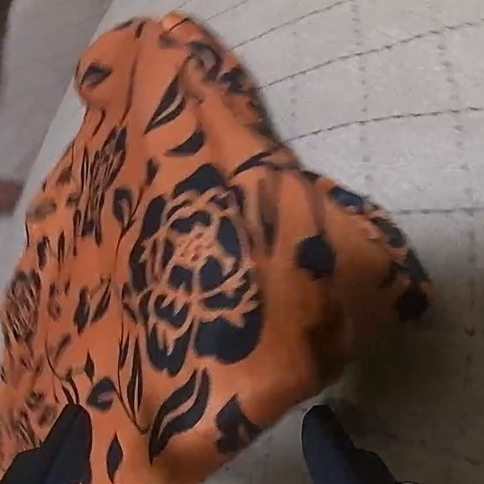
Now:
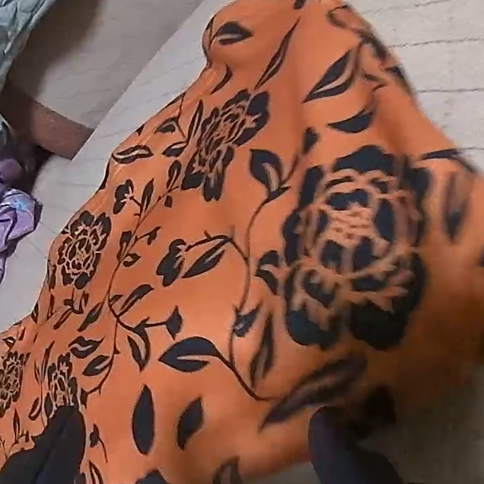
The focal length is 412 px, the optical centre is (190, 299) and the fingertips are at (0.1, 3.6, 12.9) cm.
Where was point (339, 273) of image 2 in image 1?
[189, 294]
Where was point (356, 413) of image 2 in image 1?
[221, 428]
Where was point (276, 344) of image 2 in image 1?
[142, 374]
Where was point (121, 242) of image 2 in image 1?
[50, 295]
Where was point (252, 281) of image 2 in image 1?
[122, 316]
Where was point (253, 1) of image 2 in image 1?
[108, 37]
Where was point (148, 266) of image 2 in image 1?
[67, 317]
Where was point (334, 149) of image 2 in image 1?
[174, 175]
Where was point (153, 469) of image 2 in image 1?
out of view
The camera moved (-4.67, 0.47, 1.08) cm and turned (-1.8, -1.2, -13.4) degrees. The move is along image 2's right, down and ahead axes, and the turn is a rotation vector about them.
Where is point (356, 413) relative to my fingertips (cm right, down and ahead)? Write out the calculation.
Same point in image 1: (221, 428)
Lens distortion: too large to triangulate
Depth by eye ≈ 11.7 cm
Right of the camera ≈ 5.1 cm
Down from the camera ≈ 3.5 cm
From the fingertips = (right, down, depth) - fingertips = (5.1, 3.5, 11.7) - (0.1, 3.6, 12.9) = (5.0, -0.1, -1.2) cm
Between the fingers? no
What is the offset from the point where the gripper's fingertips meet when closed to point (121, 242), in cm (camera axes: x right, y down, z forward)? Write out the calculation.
Same point in image 1: (50, 295)
Lens distortion: too large to triangulate
Depth by eye ≈ 29.3 cm
Right of the camera ≈ -5.0 cm
Down from the camera ≈ -4.2 cm
From the fingertips = (right, down, depth) - fingertips = (-5.0, -4.2, 29.3) - (0.1, 3.6, 12.9) = (-5.1, -7.8, 16.4) cm
Between the fingers? no
